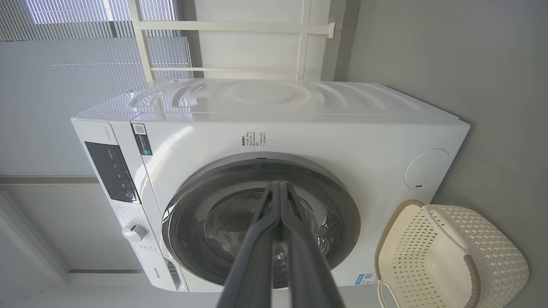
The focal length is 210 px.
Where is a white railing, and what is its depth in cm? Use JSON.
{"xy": [305, 29], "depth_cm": 89.8}
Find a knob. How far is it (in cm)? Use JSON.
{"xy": [134, 232], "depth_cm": 49.7}
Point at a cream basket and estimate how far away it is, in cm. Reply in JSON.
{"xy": [451, 265], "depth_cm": 48.1}
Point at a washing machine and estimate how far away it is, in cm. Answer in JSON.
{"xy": [191, 140], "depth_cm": 39.1}
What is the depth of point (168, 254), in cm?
55.6
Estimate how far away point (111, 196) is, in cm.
46.5
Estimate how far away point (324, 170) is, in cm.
40.5
